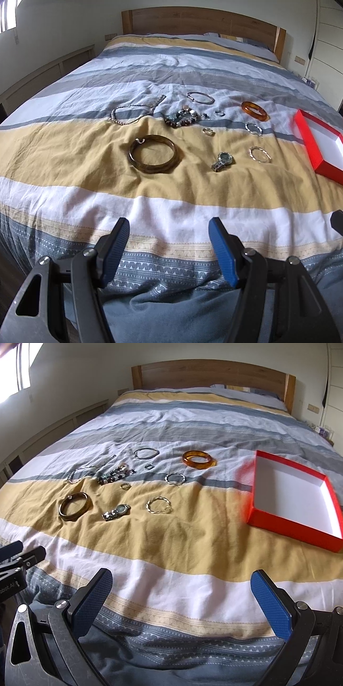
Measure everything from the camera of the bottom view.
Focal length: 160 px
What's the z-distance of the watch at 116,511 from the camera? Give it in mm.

271 mm

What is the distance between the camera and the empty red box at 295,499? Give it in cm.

26.6 cm

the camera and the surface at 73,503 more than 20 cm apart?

yes

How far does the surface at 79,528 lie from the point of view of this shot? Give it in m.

0.246 m

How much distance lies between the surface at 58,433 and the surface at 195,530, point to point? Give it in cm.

174.3 cm

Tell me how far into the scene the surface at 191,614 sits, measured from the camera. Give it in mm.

147 mm

